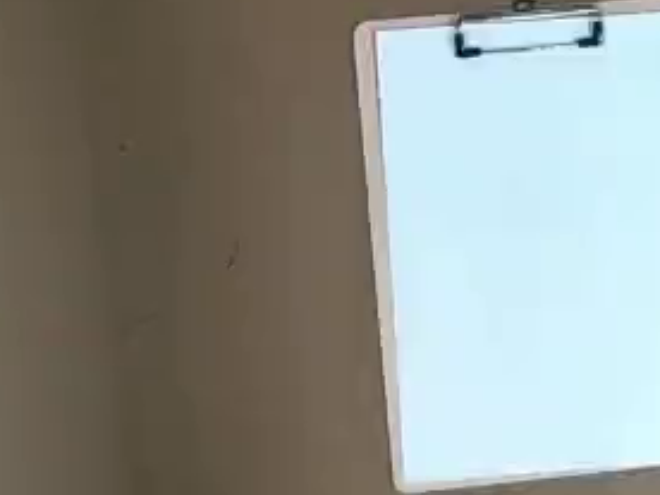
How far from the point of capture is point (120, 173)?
0.590 meters

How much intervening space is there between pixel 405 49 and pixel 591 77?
12.2cm

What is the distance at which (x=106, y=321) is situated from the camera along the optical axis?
0.600 metres

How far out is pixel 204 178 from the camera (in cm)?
59.3

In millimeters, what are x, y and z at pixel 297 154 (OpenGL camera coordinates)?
(-21, 60, -594)

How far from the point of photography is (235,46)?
584 mm

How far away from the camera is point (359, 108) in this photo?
0.592 metres

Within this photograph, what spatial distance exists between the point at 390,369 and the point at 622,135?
21.4 cm

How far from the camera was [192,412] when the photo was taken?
60.9 centimetres

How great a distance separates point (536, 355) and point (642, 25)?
0.224 m

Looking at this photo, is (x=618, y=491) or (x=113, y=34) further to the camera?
(x=618, y=491)

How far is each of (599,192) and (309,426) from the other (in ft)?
0.795

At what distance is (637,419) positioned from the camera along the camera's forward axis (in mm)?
621

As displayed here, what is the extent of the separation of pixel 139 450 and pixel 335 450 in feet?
0.421

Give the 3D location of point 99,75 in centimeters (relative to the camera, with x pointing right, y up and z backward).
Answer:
(-14.7, 11.0, -58.2)

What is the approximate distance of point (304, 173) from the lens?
59.5 centimetres

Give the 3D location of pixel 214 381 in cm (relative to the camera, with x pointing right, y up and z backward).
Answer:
(-7.6, -8.7, -60.8)

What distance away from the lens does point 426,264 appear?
0.604 m

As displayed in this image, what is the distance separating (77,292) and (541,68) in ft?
1.088
